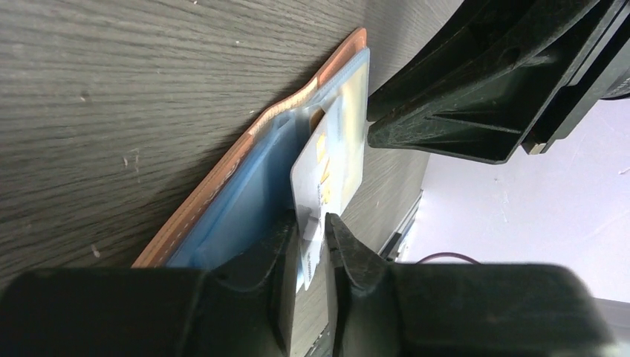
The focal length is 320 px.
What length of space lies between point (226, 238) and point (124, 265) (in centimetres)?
2.7

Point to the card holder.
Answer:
(252,141)

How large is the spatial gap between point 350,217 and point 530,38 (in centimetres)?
16.6

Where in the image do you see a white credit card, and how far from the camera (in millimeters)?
[330, 160], 149 millimeters

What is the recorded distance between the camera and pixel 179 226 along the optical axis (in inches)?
3.37

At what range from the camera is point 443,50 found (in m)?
0.174

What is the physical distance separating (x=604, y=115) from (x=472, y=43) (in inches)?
20.69

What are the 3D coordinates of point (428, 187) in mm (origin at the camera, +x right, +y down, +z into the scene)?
(245, 15, 693)

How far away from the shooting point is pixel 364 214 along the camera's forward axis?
29.7 centimetres

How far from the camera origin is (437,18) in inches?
12.95

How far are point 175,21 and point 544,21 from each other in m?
0.140

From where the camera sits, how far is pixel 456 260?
2.314 feet

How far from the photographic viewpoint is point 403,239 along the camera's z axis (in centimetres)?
60.1

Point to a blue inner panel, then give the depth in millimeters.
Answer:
(246, 193), 101 millimeters

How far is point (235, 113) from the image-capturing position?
10.3 centimetres

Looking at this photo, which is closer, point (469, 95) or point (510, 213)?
point (469, 95)

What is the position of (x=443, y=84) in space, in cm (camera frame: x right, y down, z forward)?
(6.5, -4.9, 16.2)

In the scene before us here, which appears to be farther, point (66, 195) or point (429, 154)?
point (429, 154)

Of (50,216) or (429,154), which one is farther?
(429,154)

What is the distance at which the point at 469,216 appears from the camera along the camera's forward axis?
669mm
